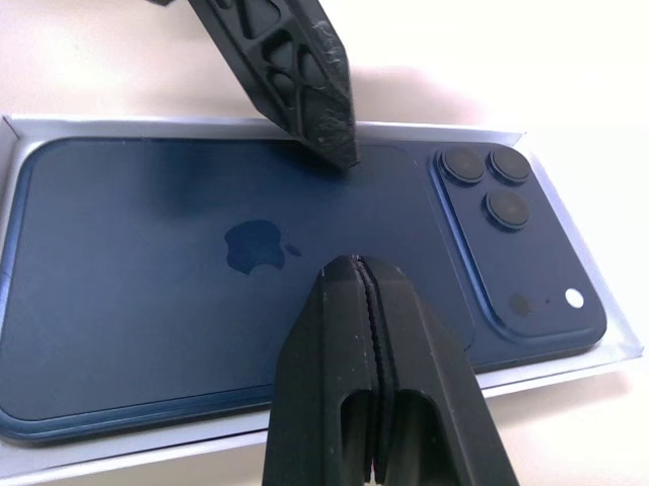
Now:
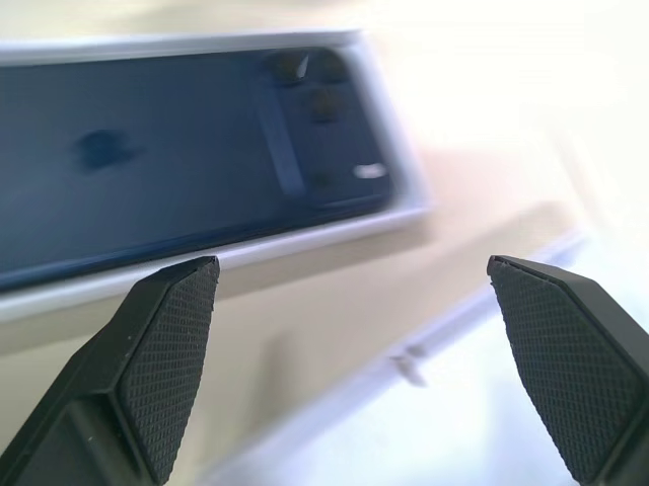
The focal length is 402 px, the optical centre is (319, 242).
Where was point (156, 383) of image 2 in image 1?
on the gripper
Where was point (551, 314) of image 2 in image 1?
on the gripper
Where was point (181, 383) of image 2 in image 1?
on the gripper
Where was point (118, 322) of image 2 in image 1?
on the gripper
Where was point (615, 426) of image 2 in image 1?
on the gripper
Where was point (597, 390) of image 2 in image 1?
on the gripper
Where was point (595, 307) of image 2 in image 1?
on the gripper
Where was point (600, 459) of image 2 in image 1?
on the gripper
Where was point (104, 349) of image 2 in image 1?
on the gripper
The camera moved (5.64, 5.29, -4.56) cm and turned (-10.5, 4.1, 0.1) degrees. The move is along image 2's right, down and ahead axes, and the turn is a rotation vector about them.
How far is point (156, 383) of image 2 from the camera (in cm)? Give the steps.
Match in image 1: it moves with the camera, so can't triangulate
Estimated depth ≈ 6.5 cm
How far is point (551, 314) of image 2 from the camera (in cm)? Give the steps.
Match in image 1: it moves with the camera, so can't triangulate
Estimated depth ≈ 7.6 cm
